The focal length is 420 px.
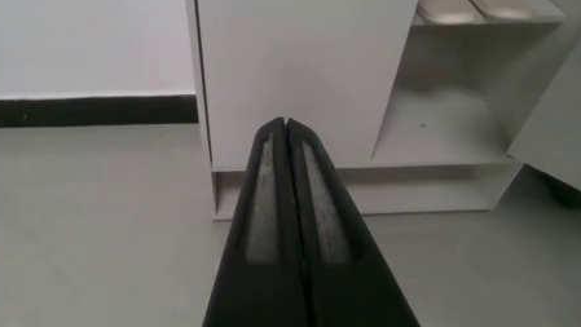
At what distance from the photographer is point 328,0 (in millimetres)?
467

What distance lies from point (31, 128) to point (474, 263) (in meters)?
0.926

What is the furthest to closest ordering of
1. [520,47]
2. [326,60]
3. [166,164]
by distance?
[166,164] > [520,47] > [326,60]

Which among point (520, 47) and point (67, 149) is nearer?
point (520, 47)

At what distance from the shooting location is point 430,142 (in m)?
0.742

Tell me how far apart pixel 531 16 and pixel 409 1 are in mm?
207

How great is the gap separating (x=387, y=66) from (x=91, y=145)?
2.082ft

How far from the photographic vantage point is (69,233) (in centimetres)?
72.5

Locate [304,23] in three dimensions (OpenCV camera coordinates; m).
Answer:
(0.015, -0.160, 0.482)

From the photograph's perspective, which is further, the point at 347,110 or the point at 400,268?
the point at 400,268

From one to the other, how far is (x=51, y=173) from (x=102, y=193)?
125 millimetres

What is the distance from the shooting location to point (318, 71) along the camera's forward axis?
1.762ft

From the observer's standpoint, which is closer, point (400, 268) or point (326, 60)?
point (326, 60)

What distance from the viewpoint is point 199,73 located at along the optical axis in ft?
1.636

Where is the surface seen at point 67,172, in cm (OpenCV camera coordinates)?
(-44.8, 1.8, 81.0)

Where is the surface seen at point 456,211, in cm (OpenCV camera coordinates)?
(30.8, 8.9, 82.8)

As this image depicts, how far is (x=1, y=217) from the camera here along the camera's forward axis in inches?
28.84

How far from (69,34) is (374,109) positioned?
1.881ft

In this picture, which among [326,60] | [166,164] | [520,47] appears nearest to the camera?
[326,60]

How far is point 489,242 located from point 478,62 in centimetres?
33.8

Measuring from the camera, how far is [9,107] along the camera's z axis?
2.743 feet

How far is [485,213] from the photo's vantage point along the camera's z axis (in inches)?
32.93

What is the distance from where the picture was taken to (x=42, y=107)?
0.846 meters
